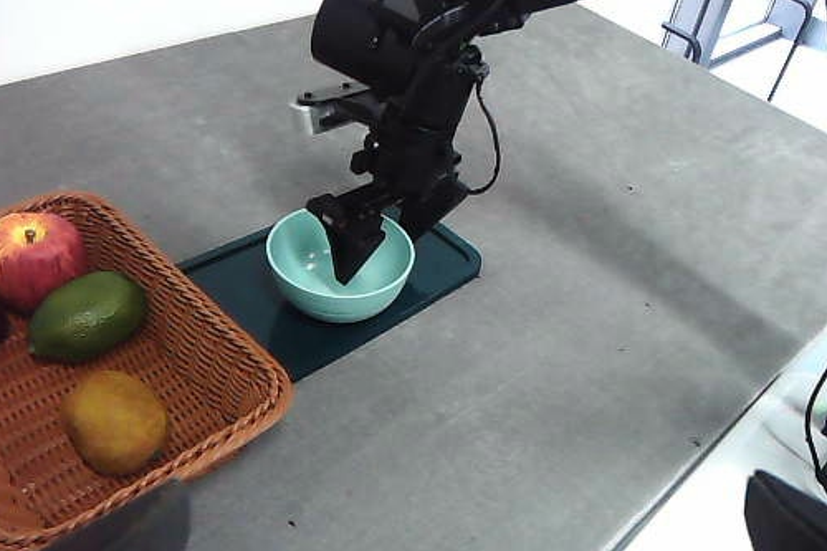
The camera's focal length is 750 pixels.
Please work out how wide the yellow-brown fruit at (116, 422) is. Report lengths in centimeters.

~6.8 cm.

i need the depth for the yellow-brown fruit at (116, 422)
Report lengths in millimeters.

~473 mm.

